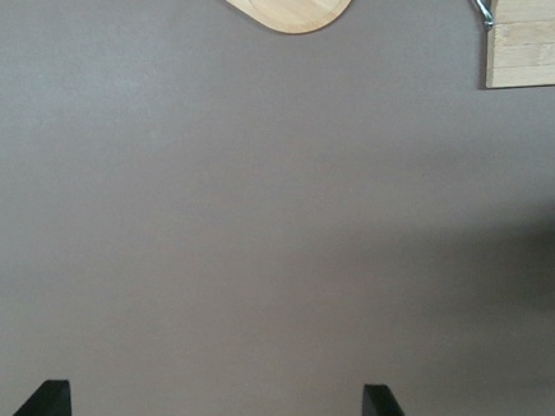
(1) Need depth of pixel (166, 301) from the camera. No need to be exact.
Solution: Around 60 centimetres.
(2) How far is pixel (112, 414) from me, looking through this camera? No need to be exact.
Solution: The camera is 63 centimetres from pixel (112, 414).
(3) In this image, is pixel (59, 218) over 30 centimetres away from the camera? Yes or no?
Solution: yes
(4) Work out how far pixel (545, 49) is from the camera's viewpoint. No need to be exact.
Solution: Close to 54 centimetres.
